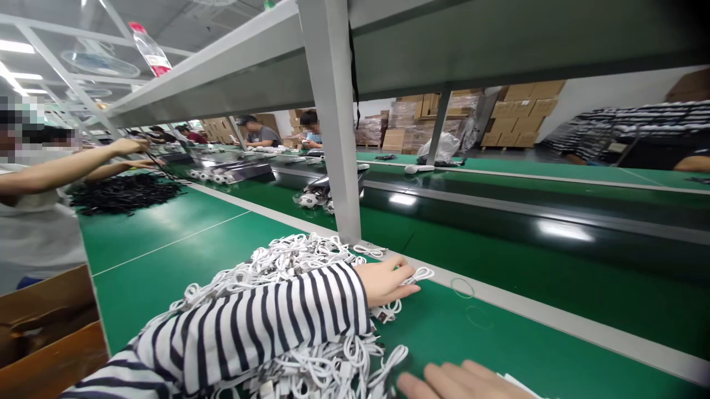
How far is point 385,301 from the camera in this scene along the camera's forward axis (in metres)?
0.230

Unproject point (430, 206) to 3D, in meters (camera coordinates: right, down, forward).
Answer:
(0.454, 0.055, 1.044)

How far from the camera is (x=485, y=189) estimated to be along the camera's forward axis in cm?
82.5

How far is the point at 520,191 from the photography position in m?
0.725

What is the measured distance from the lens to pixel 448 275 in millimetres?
325

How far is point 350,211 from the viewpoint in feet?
1.108

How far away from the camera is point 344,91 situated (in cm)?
22.5

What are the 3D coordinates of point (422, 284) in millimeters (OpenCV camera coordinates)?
(121, 200, 311)

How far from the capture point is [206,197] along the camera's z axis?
0.772 meters

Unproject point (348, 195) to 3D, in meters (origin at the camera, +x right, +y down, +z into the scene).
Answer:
(-0.010, -0.011, 0.311)

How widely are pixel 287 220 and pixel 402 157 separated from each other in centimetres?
107.0

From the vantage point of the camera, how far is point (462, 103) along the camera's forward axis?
4.108 m

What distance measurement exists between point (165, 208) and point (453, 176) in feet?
4.665

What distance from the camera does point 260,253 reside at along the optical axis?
32.3cm
